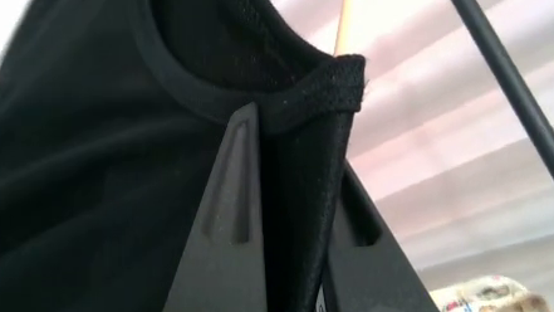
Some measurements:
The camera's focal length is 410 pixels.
1. Need the farther of pixel [545, 22] and pixel [415, 125] from the camera.
Pixel [415, 125].
2. Check whether the distance from the camera to pixel [410, 53] exceeds 80 centimetres. (yes/no)
Yes.
3. How far from the camera would you say pixel [411, 193] is (centimetres)? Roughly is fine. Say it as you would aloud.
One hundred twelve centimetres.
4. From where the camera sits, does pixel [544, 181] lie nearer than pixel [393, 14]? (yes/no)
Yes.
5. From where this photo was taken, how far away is pixel [447, 33] (centimetres)? Roughly is fine. Say it as you would aloud.
One hundred three centimetres.
6. Distance between pixel [447, 33] and pixel [410, 53] please
Use centimetres. Roughly is fine. Say it as you would aloud.
Ten centimetres.
